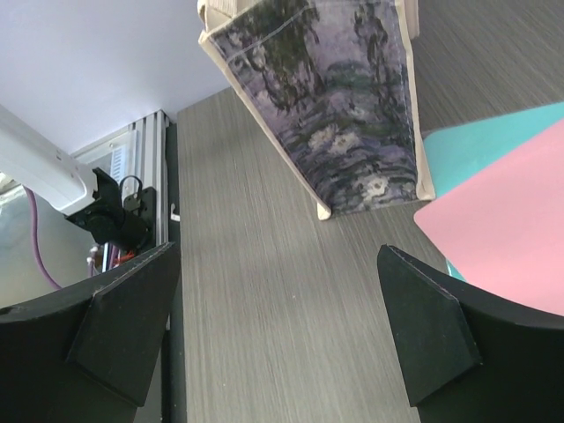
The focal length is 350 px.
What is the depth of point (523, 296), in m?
0.359
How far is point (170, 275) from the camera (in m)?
0.138
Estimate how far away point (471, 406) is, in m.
0.078
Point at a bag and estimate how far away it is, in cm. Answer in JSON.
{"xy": [320, 70], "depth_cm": 30.8}
